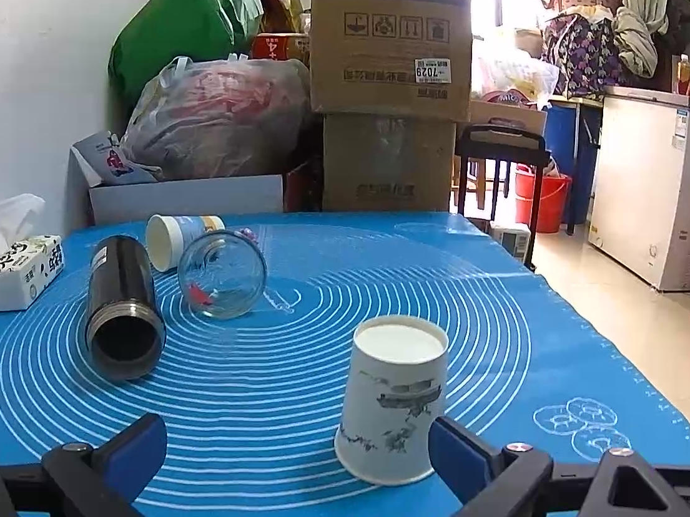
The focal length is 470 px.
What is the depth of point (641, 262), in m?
1.631
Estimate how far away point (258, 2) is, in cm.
98.8
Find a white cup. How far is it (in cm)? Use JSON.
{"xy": [397, 380], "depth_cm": 22.6}
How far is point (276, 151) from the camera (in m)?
0.833
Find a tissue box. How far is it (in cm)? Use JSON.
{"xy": [9, 282], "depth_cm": 44.6}
